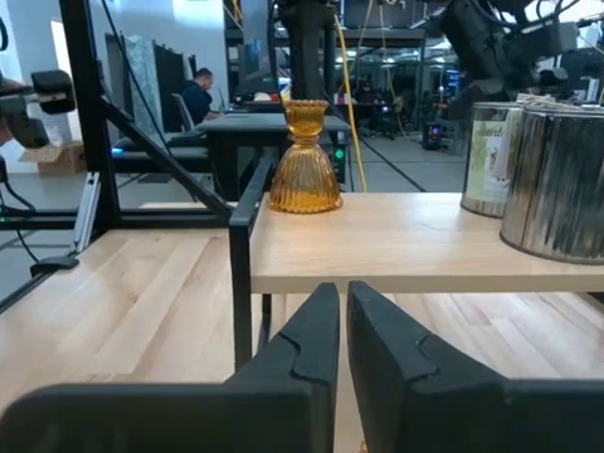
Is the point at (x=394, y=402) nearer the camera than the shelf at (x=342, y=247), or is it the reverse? The point at (x=394, y=402).
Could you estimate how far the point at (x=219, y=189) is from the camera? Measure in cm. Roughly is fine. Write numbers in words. One hundred thirteen centimetres.
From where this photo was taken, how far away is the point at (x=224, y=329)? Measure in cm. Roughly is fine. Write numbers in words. Forty-four centimetres.
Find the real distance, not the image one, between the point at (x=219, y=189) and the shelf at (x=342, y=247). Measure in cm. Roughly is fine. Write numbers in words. Eighty-nine centimetres.
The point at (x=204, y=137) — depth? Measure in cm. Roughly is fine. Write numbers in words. One hundred twenty-seven centimetres.
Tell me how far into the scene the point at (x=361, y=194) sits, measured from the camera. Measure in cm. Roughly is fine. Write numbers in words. Forty-one centimetres.
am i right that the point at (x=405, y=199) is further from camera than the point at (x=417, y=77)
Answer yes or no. No.
